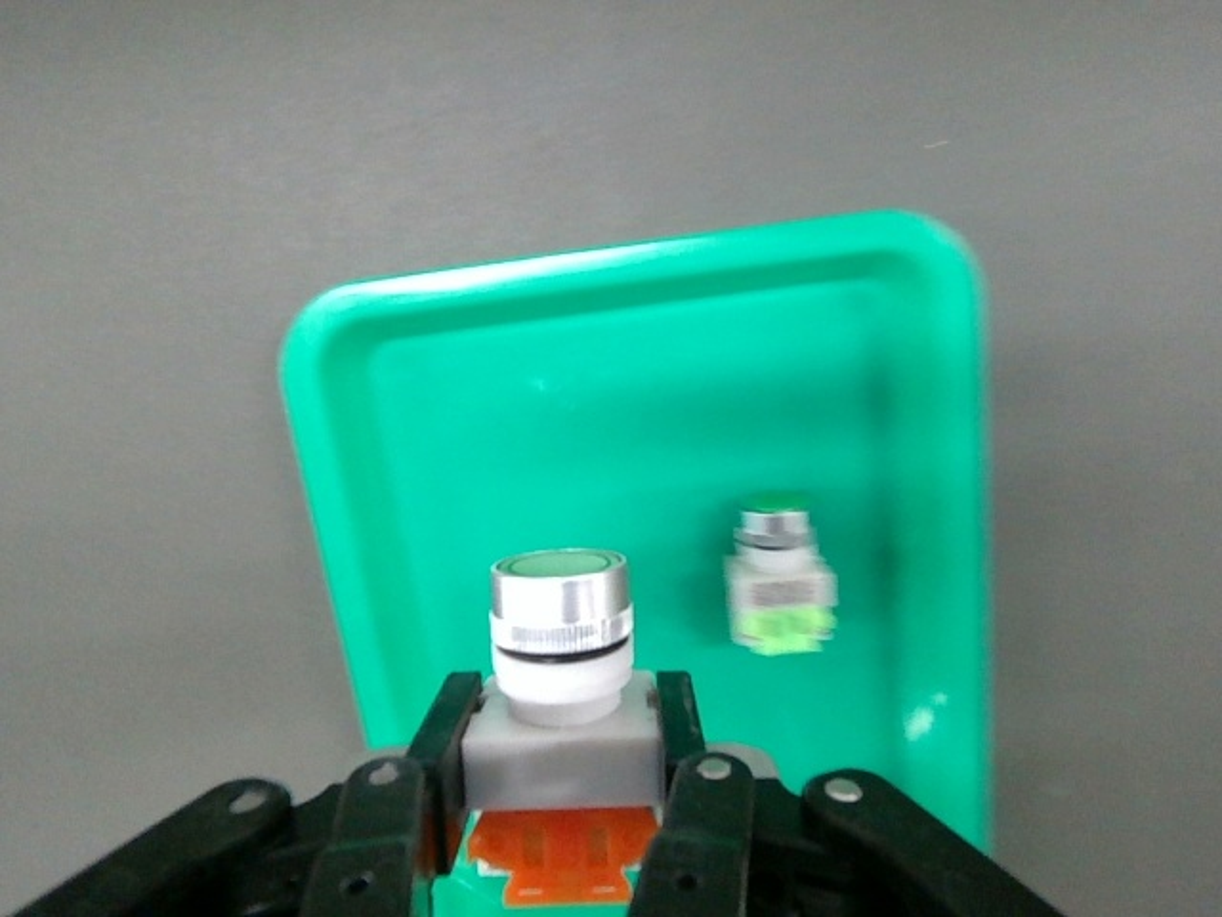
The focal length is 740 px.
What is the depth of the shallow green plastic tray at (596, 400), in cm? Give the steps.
True span ≈ 26.6 cm
Edge pixels: (317, 533), (985, 528)
Span in the image = √((985 - 317)² + (533 - 528)²) = 668 px
Depth = focal length · true span / span in the image = 740 · 26.6 / 668 = 29.5 cm
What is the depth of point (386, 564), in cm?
31.3
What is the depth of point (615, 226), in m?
0.291
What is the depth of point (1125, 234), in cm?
28.9
